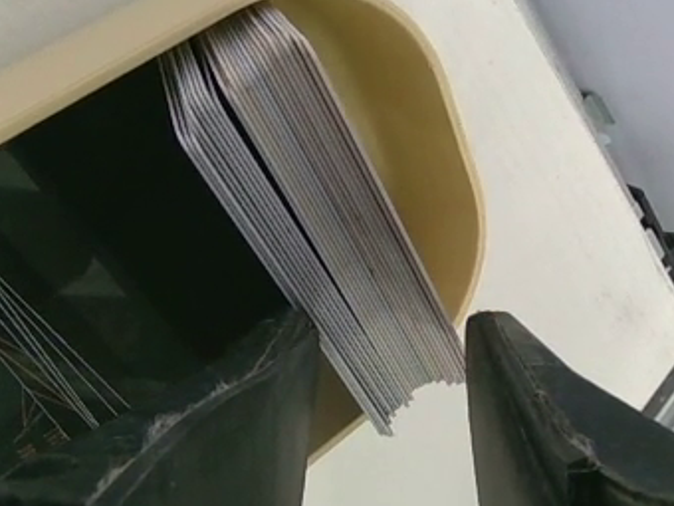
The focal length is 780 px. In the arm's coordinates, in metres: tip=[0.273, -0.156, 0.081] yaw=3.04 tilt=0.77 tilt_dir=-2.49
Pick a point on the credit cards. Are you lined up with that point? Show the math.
Credit cards: at (300, 171)
Spot straight below the gripper: (365, 304)
Offset right in the image ≈ -0.011 m
Offset up in the image ≈ 0.029 m
Image right, in the arm's axes = (cos(yaw), sin(yaw)) = (cos(3.04), sin(3.04)) = (-0.995, 0.101)
Image up, in the arm's axes = (-sin(yaw), cos(yaw)) = (-0.101, -0.995)
Move = offset right × image right + offset up × image up = -0.011 × (-0.995, 0.101) + 0.029 × (-0.101, -0.995) = (0.008, -0.030) m
New position = tip + move = (0.273, -0.156) + (0.008, -0.030) = (0.281, -0.186) m
Length of the move = √(0.008² + (-0.030)²) = 0.031 m
Lined up (within 0.02 m)? 0.031 ≥ 0.02, so no
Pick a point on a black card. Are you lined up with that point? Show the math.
Black card: at (12, 270)
Spot straight below the gripper: (365, 304)
Offset right in the image ≈ -0.057 m
Offset up in the image ≈ 0.007 m
Image right, in the arm's axes = (cos(yaw), sin(yaw)) = (cos(3.04), sin(3.04)) = (-0.995, 0.101)
Image up, in the arm's axes = (-sin(yaw), cos(yaw)) = (-0.101, -0.995)
Move = offset right × image right + offset up × image up = -0.057 × (-0.995, 0.101) + 0.007 × (-0.101, -0.995) = (0.056, -0.013) m
New position = tip + move = (0.273, -0.156) + (0.056, -0.013) = (0.329, -0.169) m
Length of the move = √(0.056² + (-0.013)²) = 0.057 m
Lined up (within 0.02 m)? 0.057 ≥ 0.02, so no
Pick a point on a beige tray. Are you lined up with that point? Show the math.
Beige tray: at (454, 181)
Spot straight below the gripper: (365, 304)
Offset right in the image ≈ 0.036 m
Offset up in the image ≈ 0.015 m
Image right, in the arm's axes = (cos(yaw), sin(yaw)) = (cos(3.04), sin(3.04)) = (-0.995, 0.101)
Image up, in the arm's axes = (-sin(yaw), cos(yaw)) = (-0.101, -0.995)
Move = offset right × image right + offset up × image up = 0.036 × (-0.995, 0.101) + 0.015 × (-0.101, -0.995) = (-0.037, -0.011) m
New position = tip + move = (0.273, -0.156) + (-0.037, -0.011) = (0.236, -0.167) m
Length of the move = √((-0.037)² + (-0.011)²) = 0.039 m
Lined up (within 0.02 m)? 0.039 ≥ 0.02, so no
